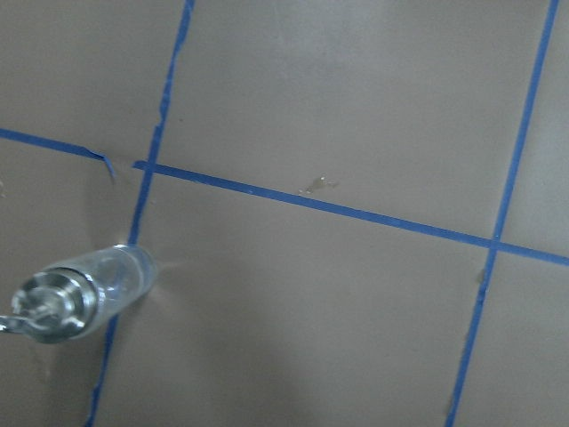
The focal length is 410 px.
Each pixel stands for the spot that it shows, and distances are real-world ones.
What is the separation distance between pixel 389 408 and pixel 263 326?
17.7 cm

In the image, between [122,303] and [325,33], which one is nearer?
[122,303]

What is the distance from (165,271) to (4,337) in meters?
0.18

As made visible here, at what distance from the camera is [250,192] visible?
0.46m

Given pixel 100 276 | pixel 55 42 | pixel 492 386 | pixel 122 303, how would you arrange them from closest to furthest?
pixel 100 276 → pixel 122 303 → pixel 55 42 → pixel 492 386

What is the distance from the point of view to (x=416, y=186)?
1.541ft

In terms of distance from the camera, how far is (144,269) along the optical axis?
42.3 centimetres

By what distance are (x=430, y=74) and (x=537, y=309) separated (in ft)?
0.99

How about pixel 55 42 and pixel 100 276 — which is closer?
pixel 100 276

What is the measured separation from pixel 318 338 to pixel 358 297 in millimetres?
65

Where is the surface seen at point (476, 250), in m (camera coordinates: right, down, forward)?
(0.221, 0.044, 0.477)

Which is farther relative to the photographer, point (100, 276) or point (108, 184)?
point (108, 184)

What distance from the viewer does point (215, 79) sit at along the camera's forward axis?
450mm

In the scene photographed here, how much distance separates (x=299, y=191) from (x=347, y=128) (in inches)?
3.51

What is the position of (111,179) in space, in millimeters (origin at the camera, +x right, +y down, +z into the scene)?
(-189, -36, 446)

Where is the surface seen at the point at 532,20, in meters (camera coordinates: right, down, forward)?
(0.286, -0.222, 0.472)

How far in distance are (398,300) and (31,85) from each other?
0.47m

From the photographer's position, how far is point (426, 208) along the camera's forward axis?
47.1 centimetres

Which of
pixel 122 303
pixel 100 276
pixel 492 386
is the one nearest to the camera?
pixel 100 276

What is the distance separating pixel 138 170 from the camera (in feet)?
1.47

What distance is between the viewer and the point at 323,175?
0.46 m

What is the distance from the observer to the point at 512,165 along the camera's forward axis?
0.48 meters

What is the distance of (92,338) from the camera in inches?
17.69
